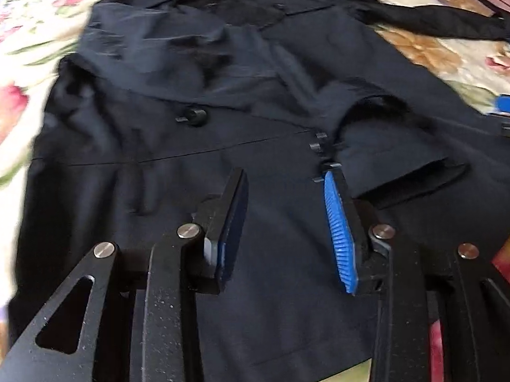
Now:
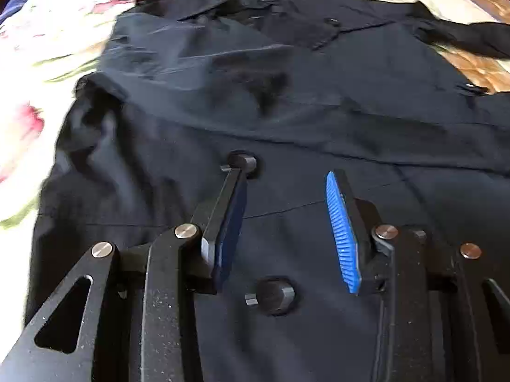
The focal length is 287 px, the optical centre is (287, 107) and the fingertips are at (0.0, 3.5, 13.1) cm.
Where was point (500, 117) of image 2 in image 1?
[431, 86]
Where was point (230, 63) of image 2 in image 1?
[184, 44]
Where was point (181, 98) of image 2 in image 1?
[143, 73]
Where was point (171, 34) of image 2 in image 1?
[138, 20]
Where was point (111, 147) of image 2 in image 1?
[90, 109]
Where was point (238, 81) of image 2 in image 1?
[191, 57]
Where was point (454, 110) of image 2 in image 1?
[385, 80]
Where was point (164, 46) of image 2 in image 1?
[131, 31]
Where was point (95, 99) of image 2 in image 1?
[75, 74]
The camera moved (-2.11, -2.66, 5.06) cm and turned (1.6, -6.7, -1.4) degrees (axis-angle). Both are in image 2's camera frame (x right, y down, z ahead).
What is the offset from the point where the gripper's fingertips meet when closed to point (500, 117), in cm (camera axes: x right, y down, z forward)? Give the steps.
Same point in image 1: (431, 86)
Lens distortion: too large to triangulate
Estimated depth ≈ 22.5 cm
Right of the camera ≈ 21.0 cm
Down from the camera ≈ 1.0 cm
From the fingertips = (right, down, depth) - fingertips = (21.0, 1.0, 22.5) - (0.0, 3.5, 13.1) = (21.0, -2.5, 9.4) cm
Between the fingers? no
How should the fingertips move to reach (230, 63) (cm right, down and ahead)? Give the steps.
Same point in image 1: (184, 44)
Lens distortion: too large to triangulate
Estimated depth ≈ 27.0 cm
Right of the camera ≈ -5.5 cm
Down from the camera ≈ -4.3 cm
From the fingertips = (right, down, depth) - fingertips = (-5.5, -4.3, 27.0) - (0.0, 3.5, 13.1) = (-5.5, -7.8, 13.9) cm
Between the fingers? no
